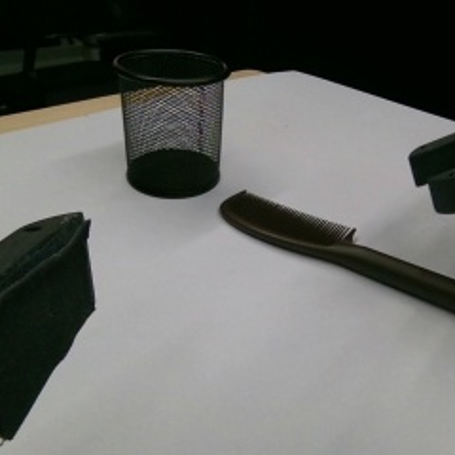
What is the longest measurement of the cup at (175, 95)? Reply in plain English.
Based on the photo, the length of the cup at (175, 95) is estimated at 12.4 cm.

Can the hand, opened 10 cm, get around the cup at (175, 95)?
Yes

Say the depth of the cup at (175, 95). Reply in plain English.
The cup at (175, 95) sits 29.4 cm from the camera.

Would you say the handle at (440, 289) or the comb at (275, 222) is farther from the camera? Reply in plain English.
Looking at the handle at (440, 289) and the comb at (275, 222), the one further back is the comb.

